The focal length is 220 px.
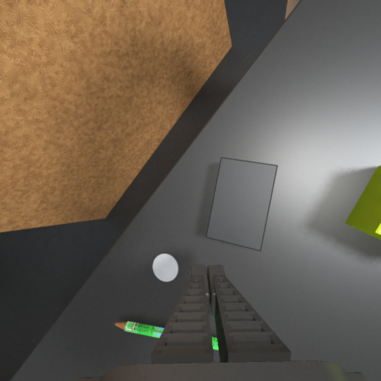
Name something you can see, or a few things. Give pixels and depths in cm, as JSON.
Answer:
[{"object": "box", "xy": [241, 203], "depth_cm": 16.3}, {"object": "coin", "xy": [165, 267], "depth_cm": 20.1}]

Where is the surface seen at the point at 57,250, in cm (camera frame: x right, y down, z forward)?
(-62.6, 28.3, 104.7)

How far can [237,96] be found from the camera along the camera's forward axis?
0.189 m

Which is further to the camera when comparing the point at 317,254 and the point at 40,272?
the point at 40,272

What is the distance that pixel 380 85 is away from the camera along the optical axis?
159mm

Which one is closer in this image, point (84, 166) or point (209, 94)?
point (84, 166)

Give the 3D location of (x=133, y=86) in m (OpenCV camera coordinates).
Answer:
(-0.152, -0.278, 0.597)

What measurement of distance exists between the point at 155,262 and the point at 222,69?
0.840 m

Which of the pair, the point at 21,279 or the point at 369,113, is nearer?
the point at 369,113

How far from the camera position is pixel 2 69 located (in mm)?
360

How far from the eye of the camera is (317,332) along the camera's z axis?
16.6 cm

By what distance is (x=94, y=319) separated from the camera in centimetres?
22.4

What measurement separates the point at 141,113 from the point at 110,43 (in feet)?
0.784

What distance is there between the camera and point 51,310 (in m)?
1.047

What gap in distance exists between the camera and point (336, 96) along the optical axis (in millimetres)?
167

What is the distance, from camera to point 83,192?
0.736m

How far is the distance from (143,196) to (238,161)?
31.30 inches

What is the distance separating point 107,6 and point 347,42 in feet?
1.436
